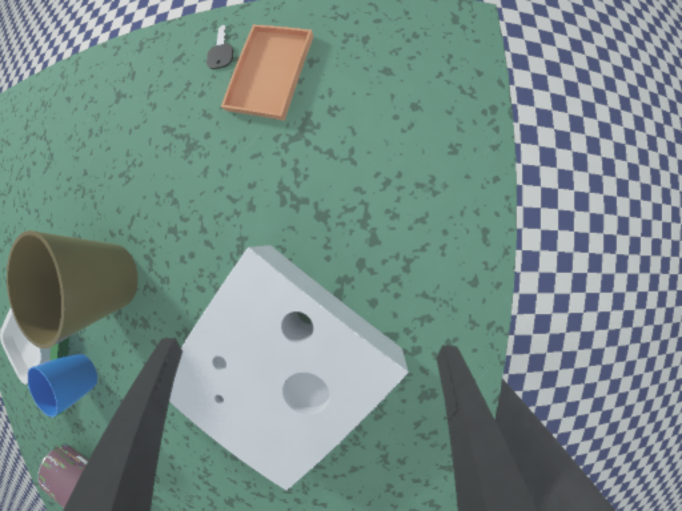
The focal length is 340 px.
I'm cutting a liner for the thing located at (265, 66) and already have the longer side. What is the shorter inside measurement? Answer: 1.8in.
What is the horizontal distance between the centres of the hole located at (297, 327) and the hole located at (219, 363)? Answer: 2.3in.
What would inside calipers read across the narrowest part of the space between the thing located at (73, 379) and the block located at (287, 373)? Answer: 4.4in.
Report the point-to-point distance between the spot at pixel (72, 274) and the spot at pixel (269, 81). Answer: 7.7in.
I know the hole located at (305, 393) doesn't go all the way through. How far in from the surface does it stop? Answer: 0.4in.
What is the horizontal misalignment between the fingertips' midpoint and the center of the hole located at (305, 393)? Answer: 2.1in.
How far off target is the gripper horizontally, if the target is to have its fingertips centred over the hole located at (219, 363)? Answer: 3.1in.
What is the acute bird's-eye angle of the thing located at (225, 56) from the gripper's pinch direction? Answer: 87°.
